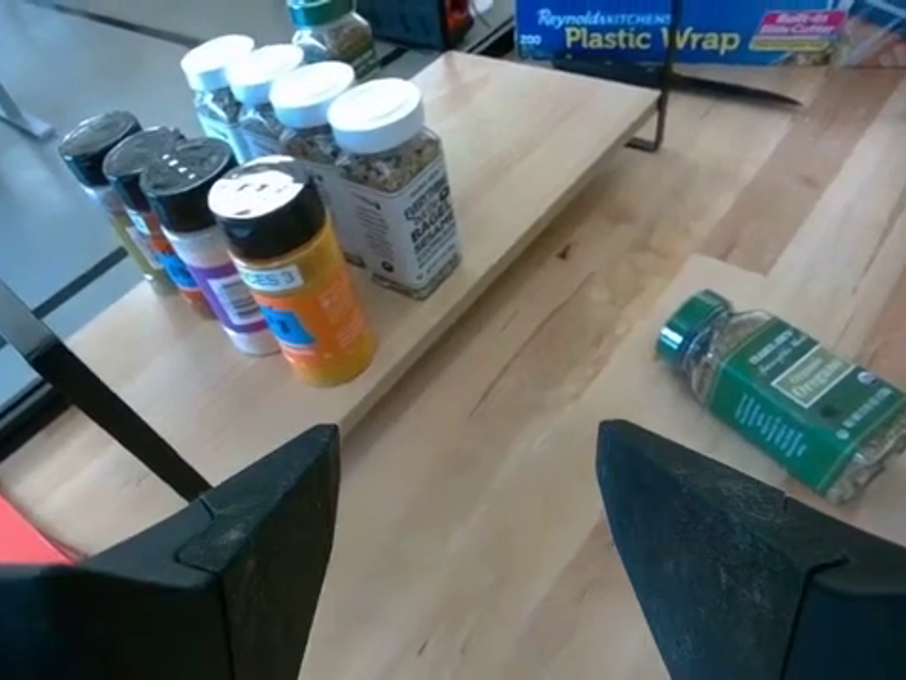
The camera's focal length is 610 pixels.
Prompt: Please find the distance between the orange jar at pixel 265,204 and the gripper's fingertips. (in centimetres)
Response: 16.5cm

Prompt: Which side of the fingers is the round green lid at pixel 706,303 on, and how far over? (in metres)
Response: right 0.142m

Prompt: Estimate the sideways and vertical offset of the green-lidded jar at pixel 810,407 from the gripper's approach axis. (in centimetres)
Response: right 16.2cm, down 5.8cm

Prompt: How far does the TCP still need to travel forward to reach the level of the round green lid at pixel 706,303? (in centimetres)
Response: 20.2cm

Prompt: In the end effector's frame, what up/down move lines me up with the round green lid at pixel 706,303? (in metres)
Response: down 0.030m

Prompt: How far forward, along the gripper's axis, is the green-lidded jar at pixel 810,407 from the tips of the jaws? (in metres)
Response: 0.139m

